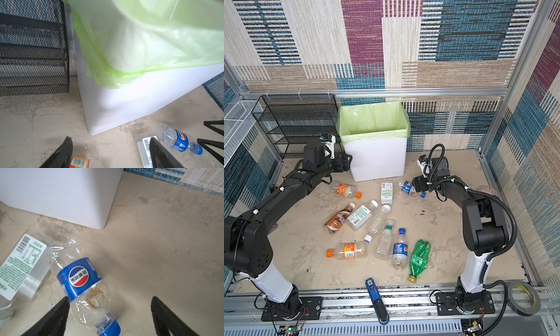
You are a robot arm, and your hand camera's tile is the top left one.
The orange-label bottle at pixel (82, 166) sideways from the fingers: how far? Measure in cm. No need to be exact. I'd say 6 centimeters left.
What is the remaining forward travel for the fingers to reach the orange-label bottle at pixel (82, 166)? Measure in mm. 56 millimeters forward.
